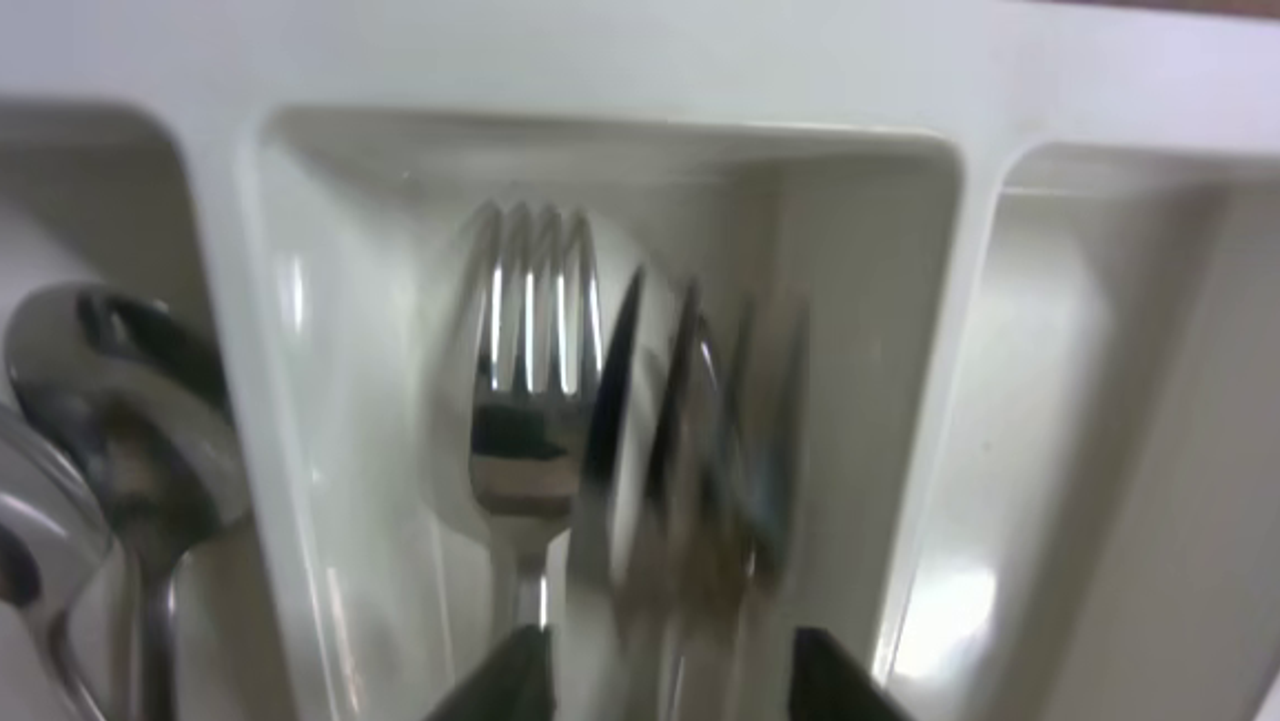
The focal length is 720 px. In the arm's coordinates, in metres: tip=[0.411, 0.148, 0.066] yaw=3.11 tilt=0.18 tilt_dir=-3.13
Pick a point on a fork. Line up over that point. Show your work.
Fork: at (531, 409)
Going straight down, the gripper lands at: (609, 442)
Offset right in the image ≈ -0.015 m
Offset up in the image ≈ 0.010 m
Image right, in the arm's axes = (cos(yaw), sin(yaw)) = (cos(3.11), sin(3.11)) = (-1.000, 0.032)
Image up, in the arm's axes = (-sin(yaw), cos(yaw)) = (-0.032, -1.000)
Move = offset right × image right + offset up × image up = -0.015 × (-1.000, 0.032) + 0.010 × (-0.032, -1.000) = (0.015, -0.010) m
Target = tip + move = (0.411, 0.148) + (0.015, -0.010) = (0.426, 0.138) m
Length of the move = √(0.015² + (-0.010)²) = 0.018 m
Lined up already (within 0.02 m)? 0.018 < 0.02, so yes
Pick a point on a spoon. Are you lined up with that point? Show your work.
Spoon: at (114, 369)
Going straight down, the gripper lands at: (609, 442)
Offset right in the image ≈ -0.082 m
Offset up in the image ≈ 0.026 m
Image right, in the arm's axes = (cos(yaw), sin(yaw)) = (cos(3.11), sin(3.11)) = (-1.000, 0.032)
Image up, in the arm's axes = (-sin(yaw), cos(yaw)) = (-0.032, -1.000)
Move = offset right × image right + offset up × image up = -0.082 × (-1.000, 0.032) + 0.026 × (-0.032, -1.000) = (0.081, -0.029) m
Target = tip + move = (0.411, 0.148) + (0.081, -0.029) = (0.492, 0.119) m
Length of the move = √(0.081² + (-0.029)²) = 0.086 m
Lined up (within 0.02 m)? 0.086 ≥ 0.02, so no
